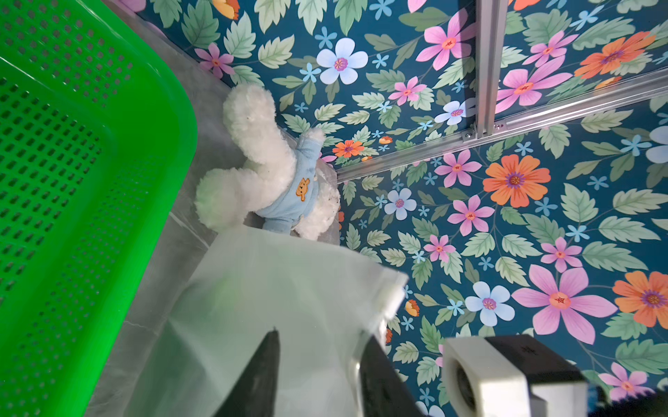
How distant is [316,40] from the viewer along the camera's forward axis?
1.189ft

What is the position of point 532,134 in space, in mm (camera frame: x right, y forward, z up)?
(475, 527, 159)

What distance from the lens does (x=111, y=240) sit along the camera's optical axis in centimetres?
19.8

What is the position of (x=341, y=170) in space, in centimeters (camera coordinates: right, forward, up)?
(6.2, 76.1, 11.9)

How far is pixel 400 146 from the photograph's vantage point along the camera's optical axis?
2.109 ft

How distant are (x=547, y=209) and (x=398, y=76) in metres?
0.414

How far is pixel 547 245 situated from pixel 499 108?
29.0 centimetres

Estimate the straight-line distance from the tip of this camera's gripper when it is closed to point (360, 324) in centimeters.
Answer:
3.7

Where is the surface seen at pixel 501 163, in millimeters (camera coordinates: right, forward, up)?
(425, 553, 102)

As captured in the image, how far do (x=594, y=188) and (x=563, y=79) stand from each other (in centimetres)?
20.7

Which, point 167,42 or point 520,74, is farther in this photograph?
point 520,74

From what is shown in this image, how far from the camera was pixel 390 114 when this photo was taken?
522 mm

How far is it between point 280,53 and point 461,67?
0.318 m

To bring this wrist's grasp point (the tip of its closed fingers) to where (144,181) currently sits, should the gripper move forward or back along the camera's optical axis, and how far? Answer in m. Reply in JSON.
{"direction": "forward", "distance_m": 0.124}

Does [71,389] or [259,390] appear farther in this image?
[71,389]

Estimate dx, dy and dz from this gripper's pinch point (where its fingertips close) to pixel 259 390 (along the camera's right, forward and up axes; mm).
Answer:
(-18, -29, 3)

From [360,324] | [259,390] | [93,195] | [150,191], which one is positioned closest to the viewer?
[259,390]

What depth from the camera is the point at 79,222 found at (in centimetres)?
22.2

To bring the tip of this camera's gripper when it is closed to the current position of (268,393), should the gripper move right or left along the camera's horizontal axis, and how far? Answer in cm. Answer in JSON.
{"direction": "left", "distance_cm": 1.8}

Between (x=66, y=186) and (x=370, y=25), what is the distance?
41.0 centimetres

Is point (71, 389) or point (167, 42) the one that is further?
point (167, 42)

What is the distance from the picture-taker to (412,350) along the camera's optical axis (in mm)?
591

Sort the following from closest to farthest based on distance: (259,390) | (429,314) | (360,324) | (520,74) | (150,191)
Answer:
(259,390)
(360,324)
(150,191)
(520,74)
(429,314)

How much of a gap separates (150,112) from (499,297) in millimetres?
687

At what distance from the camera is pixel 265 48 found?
0.371 meters

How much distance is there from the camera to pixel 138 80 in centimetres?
22.0

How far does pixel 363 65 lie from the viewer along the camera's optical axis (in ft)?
1.333
